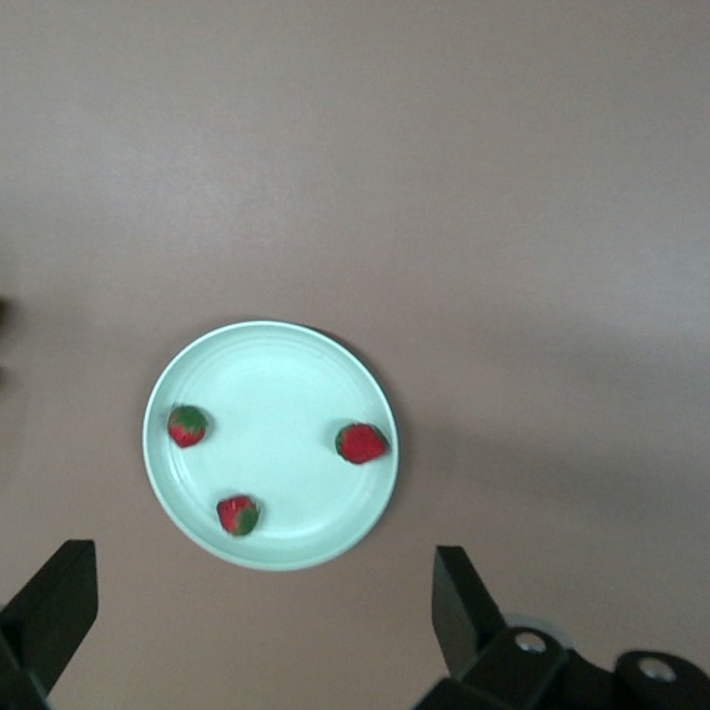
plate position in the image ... 275,392
